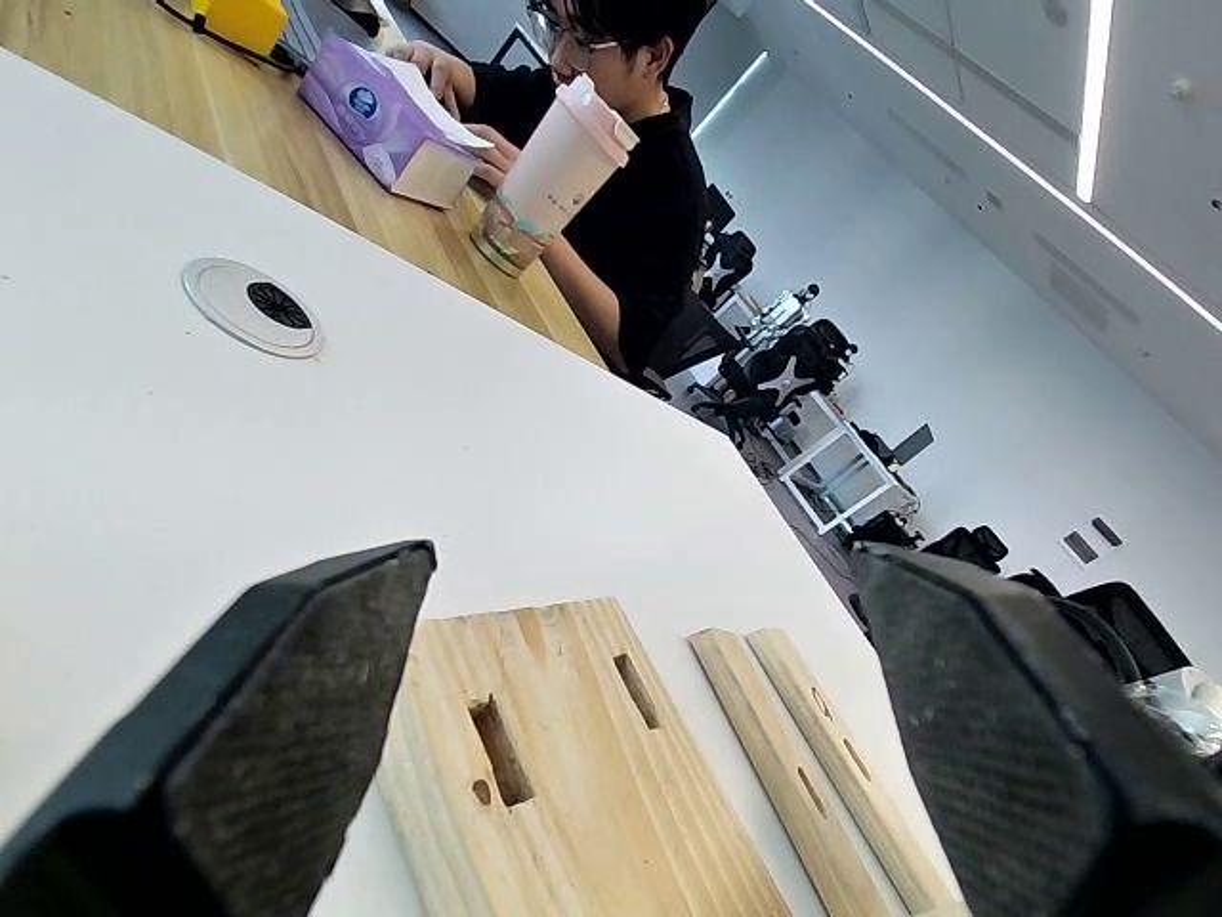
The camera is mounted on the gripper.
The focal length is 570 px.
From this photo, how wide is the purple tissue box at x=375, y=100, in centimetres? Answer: around 9.1 cm
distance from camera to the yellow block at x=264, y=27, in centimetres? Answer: around 49.1 cm
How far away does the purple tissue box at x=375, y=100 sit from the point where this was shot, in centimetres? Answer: around 51.9 cm
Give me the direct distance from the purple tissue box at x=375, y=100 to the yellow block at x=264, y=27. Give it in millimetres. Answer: around 101 mm
